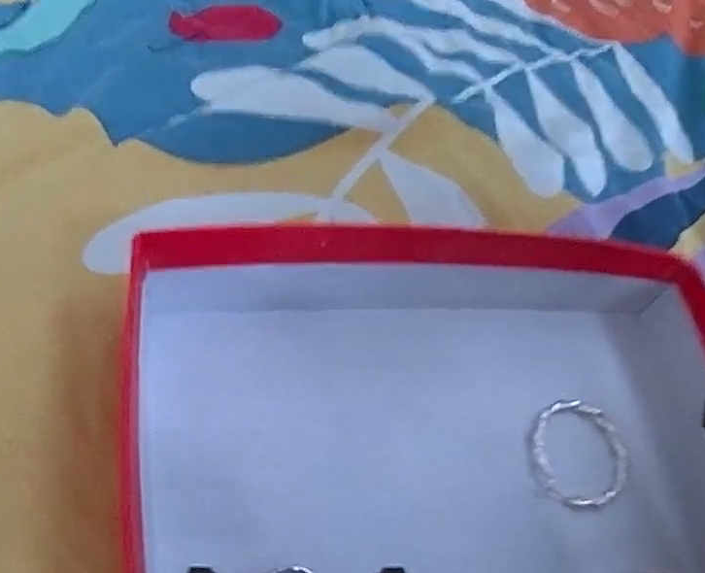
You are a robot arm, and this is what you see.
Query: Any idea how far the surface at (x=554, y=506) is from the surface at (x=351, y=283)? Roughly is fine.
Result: About 4 inches
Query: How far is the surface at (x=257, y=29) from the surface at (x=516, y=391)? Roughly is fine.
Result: About 9 inches
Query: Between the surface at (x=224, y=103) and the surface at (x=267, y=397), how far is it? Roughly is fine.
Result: About 5 inches
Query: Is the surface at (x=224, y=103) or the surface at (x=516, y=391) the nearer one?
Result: The surface at (x=516, y=391)
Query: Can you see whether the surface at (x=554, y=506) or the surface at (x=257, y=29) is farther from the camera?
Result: The surface at (x=257, y=29)
